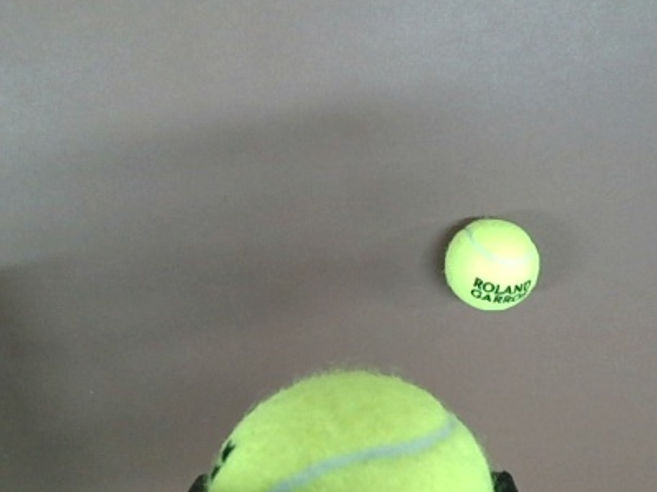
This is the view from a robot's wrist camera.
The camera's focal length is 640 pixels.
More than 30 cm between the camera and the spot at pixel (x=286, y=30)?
yes

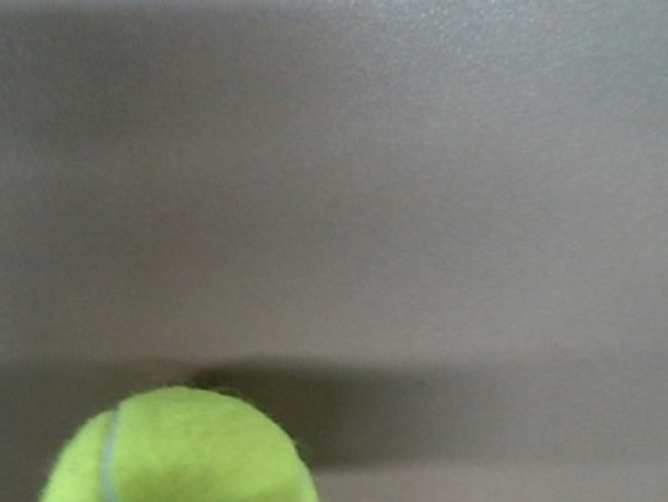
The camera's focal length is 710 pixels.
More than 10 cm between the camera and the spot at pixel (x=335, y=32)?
yes

